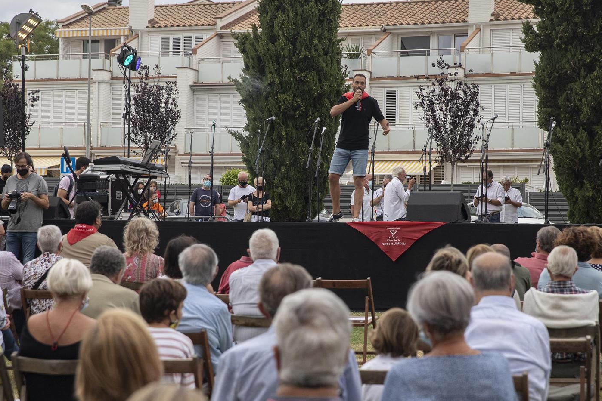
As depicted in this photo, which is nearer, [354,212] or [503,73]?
[354,212]

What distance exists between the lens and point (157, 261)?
6.75 metres

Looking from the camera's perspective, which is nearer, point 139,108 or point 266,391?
point 266,391

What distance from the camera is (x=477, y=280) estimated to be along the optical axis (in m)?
3.96

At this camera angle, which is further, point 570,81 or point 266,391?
point 570,81

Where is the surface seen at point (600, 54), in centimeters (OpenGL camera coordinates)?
(455, 221, -1341)

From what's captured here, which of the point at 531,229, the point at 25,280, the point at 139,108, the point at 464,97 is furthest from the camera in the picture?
the point at 139,108

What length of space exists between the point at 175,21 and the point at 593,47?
31522mm

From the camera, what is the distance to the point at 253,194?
13.3 m

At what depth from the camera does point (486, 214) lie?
12810mm

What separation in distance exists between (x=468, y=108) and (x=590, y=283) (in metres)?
22.1

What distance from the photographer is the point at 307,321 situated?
2331mm

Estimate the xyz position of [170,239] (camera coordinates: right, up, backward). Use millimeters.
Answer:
(-1620, -478, -10851)

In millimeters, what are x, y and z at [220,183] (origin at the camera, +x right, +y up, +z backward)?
(-2788, 603, -30471)

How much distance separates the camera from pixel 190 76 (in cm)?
3884

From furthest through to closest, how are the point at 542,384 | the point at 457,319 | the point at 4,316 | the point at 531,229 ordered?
the point at 531,229
the point at 4,316
the point at 542,384
the point at 457,319

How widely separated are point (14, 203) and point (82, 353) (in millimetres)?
8131

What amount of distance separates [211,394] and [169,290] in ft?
2.07

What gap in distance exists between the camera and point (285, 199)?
15.6 metres

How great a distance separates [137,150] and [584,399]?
33.6 m

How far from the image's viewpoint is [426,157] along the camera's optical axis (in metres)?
35.6

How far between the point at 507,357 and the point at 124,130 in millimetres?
32605

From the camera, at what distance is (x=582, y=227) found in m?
6.65
